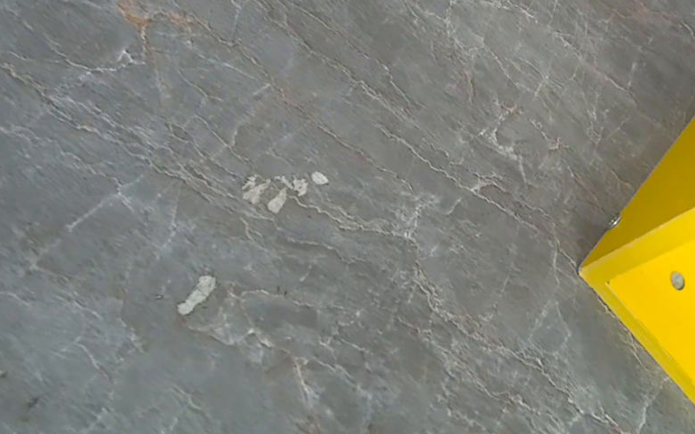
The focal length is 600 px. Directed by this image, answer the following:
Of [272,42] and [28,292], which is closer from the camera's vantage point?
[28,292]

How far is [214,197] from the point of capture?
0.913 feet

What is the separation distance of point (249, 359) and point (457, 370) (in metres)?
0.089

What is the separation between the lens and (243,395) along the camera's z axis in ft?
0.840

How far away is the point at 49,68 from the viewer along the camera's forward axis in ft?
0.929

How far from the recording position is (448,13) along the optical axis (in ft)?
1.103

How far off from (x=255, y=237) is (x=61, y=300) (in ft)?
0.234

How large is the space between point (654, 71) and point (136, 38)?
0.301 meters

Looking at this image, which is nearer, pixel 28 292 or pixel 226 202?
pixel 28 292

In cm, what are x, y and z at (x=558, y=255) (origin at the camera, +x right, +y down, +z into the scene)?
(11.1, 1.9, 30.1)

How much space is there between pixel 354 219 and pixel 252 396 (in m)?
0.082

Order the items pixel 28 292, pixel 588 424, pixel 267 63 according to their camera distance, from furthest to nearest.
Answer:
pixel 267 63
pixel 588 424
pixel 28 292

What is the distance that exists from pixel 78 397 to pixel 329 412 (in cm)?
8.9

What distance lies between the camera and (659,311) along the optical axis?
290 millimetres

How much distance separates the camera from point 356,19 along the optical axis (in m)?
0.322

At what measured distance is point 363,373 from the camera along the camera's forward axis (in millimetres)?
266

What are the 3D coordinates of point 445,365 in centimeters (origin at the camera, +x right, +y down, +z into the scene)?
(4.6, 6.2, 27.3)

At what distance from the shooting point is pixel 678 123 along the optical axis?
348 millimetres

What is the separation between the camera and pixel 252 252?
27.4 centimetres

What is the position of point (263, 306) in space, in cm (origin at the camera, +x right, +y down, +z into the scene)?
(-3.2, 3.4, 26.7)

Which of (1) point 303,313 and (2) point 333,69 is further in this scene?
(2) point 333,69

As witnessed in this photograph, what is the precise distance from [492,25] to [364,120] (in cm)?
10.4

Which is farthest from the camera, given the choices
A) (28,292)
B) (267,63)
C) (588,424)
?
(267,63)
